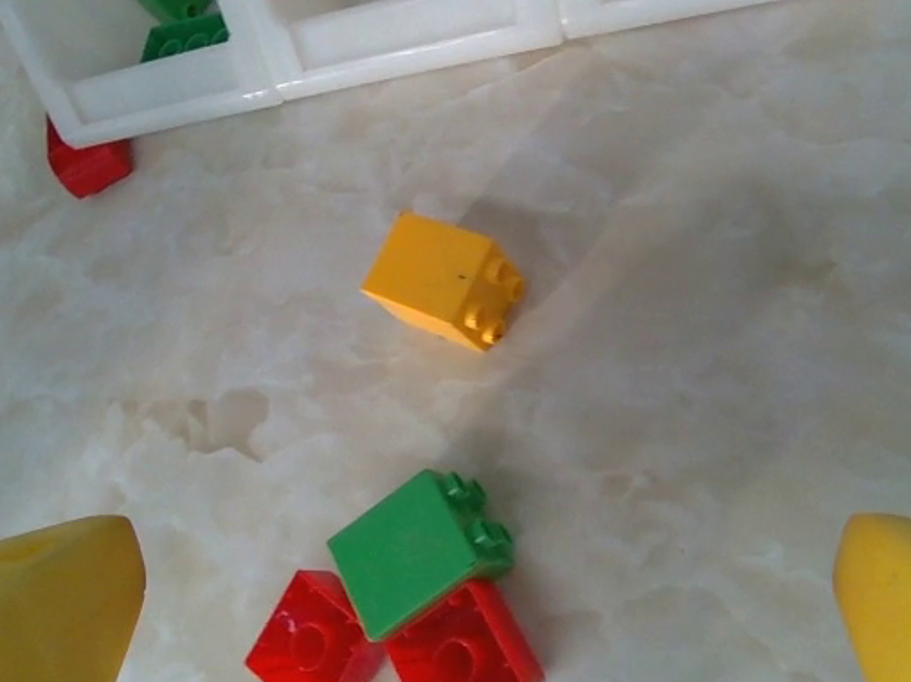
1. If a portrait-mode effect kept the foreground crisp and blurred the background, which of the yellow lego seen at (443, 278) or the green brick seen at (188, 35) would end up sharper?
the yellow lego
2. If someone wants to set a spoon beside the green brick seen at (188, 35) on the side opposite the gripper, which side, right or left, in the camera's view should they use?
left
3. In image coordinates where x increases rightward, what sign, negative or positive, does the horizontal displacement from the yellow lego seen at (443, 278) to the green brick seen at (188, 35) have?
negative
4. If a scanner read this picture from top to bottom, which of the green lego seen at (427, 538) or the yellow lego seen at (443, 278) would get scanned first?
the yellow lego
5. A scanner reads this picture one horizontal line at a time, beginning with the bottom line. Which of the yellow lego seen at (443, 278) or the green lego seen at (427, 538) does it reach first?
the green lego
